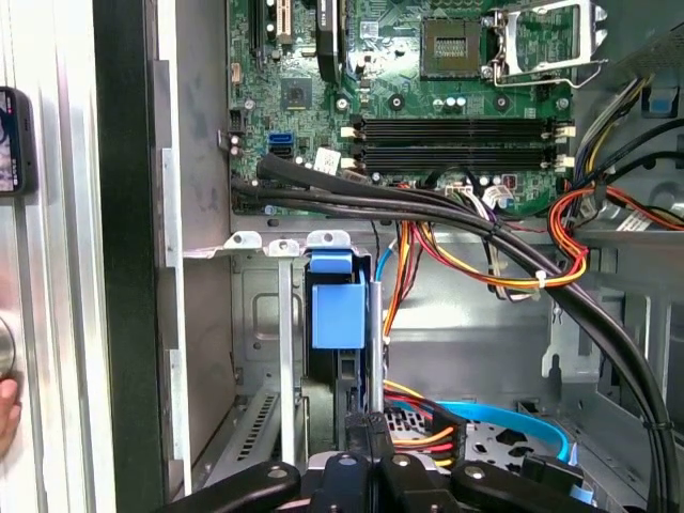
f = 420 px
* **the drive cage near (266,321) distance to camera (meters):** 0.327
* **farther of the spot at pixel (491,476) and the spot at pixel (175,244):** spot at pixel (175,244)
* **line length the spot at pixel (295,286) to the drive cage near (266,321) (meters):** 0.159
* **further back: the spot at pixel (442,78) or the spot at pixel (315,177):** spot at pixel (442,78)
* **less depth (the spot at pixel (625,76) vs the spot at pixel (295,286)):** spot at pixel (295,286)
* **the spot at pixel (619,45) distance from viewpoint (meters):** 0.258
